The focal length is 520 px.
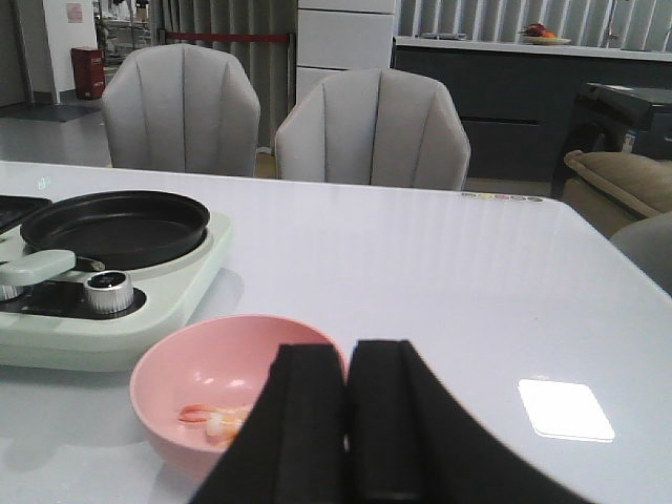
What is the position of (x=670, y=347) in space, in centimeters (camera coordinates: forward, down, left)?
(48.9, 10.0, -31.6)

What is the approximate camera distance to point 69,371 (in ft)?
1.328

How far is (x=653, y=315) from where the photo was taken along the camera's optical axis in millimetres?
545

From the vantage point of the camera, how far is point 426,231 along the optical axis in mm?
730

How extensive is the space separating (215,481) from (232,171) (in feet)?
5.701

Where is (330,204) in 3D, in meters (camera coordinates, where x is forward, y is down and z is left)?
(0.813, -0.056, 0.005)

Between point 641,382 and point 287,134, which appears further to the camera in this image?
point 287,134

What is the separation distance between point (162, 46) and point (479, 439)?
187.3 cm

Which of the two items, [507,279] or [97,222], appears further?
[507,279]

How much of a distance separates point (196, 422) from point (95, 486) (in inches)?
2.63

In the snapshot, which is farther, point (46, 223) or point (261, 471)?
point (46, 223)

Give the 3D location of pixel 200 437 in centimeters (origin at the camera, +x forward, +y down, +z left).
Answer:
(33.4, 12.7, 8.6)

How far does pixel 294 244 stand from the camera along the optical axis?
2.173 feet

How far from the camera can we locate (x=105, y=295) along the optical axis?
0.371 m

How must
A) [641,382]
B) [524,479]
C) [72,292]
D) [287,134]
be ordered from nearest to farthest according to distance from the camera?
[524,479]
[72,292]
[641,382]
[287,134]

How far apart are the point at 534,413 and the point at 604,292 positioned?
25.7 cm

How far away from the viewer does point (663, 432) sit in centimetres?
38.3

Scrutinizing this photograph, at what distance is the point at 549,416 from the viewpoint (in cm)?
39.3

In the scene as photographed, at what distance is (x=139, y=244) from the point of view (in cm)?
49.7

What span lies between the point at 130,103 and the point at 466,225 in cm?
128.3

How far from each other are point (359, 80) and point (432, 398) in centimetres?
132.0

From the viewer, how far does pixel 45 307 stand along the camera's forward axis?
1.234 ft

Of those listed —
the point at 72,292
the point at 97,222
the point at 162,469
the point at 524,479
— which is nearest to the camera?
the point at 524,479
